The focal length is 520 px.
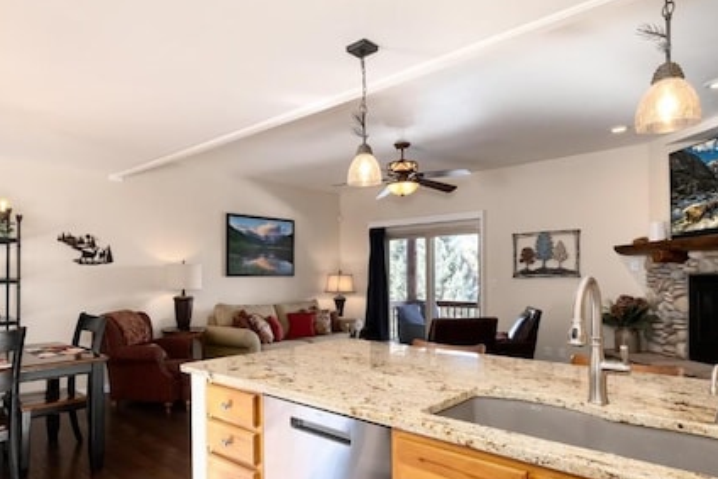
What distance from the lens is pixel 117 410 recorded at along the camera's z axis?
467 centimetres

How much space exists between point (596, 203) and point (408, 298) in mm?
2742

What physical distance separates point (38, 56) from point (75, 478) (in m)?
2.55

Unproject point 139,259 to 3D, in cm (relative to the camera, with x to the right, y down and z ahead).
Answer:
(-260, 24, 585)

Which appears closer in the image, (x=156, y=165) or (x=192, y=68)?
(x=192, y=68)

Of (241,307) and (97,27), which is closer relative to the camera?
(97,27)

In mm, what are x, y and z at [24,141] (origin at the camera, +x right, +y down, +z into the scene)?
(-2928, -860, 4297)

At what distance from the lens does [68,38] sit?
102 inches

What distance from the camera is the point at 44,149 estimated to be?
15.1ft

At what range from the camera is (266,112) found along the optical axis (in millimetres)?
3939

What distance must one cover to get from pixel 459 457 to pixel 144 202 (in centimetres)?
546

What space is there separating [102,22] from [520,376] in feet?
8.14

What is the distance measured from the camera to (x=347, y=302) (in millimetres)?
8108

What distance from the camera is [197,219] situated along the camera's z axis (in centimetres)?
644

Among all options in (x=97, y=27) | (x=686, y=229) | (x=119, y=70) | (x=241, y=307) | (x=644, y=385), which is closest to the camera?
(x=644, y=385)

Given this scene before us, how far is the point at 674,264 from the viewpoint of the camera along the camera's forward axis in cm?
538

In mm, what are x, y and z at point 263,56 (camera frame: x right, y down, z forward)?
(-552, -1018, 2974)

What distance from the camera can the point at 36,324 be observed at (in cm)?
491

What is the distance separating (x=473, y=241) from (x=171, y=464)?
16.2ft

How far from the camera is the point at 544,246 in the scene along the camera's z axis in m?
6.42

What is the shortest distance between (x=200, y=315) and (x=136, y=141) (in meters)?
2.62

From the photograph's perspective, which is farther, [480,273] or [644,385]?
[480,273]

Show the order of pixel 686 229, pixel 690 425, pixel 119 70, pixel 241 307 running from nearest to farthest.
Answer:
pixel 690 425
pixel 119 70
pixel 686 229
pixel 241 307
